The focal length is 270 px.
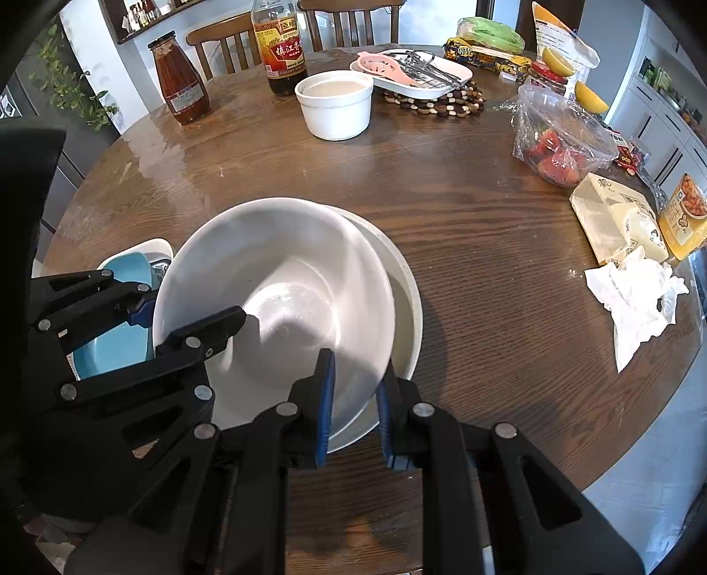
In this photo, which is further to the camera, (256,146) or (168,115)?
(168,115)

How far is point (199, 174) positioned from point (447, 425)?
34.8 centimetres

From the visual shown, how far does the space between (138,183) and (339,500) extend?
1.515ft

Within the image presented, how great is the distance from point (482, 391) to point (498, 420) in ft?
0.082

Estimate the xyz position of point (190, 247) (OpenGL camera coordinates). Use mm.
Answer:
(-84, 22, -119)

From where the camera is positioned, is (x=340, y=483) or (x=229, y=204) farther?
(x=229, y=204)

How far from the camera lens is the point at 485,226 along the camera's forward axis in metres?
0.214

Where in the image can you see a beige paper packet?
[614, 221]

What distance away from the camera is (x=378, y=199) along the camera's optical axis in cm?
23.1

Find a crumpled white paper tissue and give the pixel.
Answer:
(636, 297)

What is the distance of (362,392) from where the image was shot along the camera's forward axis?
0.102 metres

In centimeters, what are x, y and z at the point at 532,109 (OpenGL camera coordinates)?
(17.3, 17.5, -17.8)

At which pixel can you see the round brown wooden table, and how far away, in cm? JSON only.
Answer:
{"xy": [464, 230], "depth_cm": 21.3}

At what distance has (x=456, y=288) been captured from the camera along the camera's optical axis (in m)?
0.193

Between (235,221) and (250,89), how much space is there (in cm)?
43.0

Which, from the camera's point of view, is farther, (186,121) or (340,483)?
(186,121)

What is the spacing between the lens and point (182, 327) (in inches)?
4.19

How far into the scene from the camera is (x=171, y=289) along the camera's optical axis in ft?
0.370

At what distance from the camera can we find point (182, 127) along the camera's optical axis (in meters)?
0.342

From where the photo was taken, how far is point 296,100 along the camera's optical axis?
327 mm
